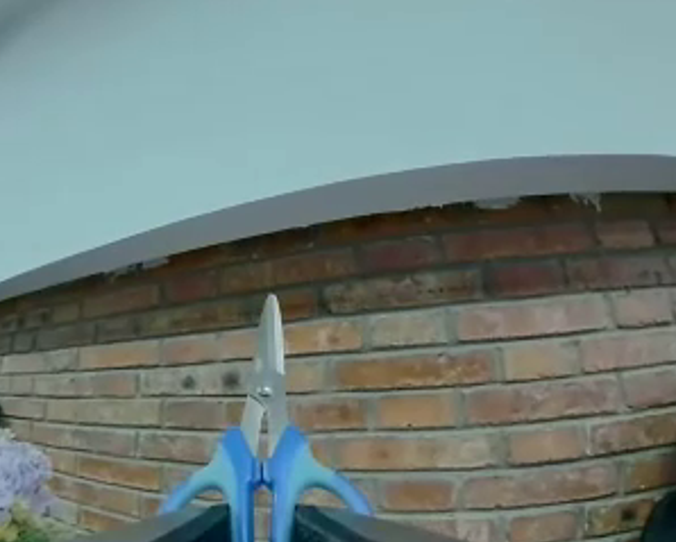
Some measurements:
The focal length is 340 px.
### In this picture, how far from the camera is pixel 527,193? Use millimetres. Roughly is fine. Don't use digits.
Four hundred eighty-four millimetres

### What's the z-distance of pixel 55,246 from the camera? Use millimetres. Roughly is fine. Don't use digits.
Five hundred three millimetres

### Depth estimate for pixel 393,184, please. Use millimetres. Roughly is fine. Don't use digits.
Four hundred forty-eight millimetres

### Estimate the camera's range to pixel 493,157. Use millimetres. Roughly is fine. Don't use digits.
Four hundred eleven millimetres

